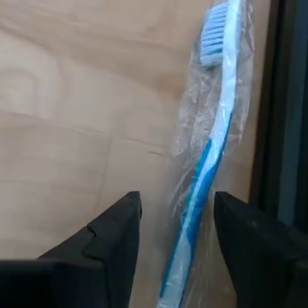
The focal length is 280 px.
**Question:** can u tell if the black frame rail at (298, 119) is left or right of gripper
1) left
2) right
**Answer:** 2

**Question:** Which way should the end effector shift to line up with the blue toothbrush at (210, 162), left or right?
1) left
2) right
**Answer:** 2

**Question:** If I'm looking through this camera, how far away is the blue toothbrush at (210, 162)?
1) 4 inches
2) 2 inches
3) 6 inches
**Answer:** 1

